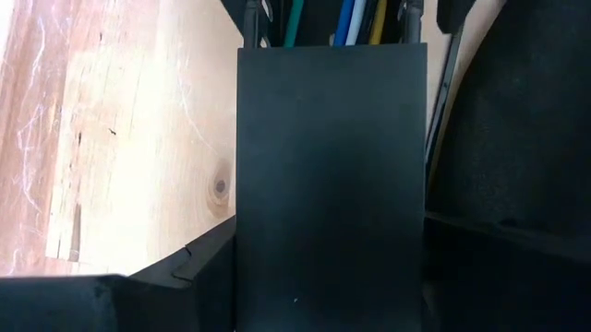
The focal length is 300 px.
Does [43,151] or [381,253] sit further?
[43,151]

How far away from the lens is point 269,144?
81mm

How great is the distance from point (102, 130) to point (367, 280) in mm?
133

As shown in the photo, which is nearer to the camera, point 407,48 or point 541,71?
point 407,48

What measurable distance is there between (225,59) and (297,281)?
100 mm

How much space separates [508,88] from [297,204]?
0.294ft

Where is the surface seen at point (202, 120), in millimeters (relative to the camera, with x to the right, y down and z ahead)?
(-41, -22, 133)

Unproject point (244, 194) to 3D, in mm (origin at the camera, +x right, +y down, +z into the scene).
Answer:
(-14, 7, 82)

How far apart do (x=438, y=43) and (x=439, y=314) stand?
0.334 ft

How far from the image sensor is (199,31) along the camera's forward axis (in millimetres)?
134

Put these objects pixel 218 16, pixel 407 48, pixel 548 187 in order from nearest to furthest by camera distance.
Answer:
pixel 407 48
pixel 548 187
pixel 218 16

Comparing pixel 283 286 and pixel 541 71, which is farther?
pixel 541 71

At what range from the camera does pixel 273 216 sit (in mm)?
81

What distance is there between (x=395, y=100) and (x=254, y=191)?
0.04m

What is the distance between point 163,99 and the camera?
0.14 metres

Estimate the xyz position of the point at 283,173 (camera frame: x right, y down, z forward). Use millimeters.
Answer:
(-3, 1, 81)

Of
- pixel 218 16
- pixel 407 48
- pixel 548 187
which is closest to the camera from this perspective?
pixel 407 48

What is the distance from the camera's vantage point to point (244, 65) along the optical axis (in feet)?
0.27

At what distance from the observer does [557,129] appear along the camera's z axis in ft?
0.35

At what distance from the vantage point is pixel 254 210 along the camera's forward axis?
82 mm

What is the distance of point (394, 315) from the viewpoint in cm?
7.9

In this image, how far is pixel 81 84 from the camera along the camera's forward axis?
0.14 m

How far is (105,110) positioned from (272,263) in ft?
0.37
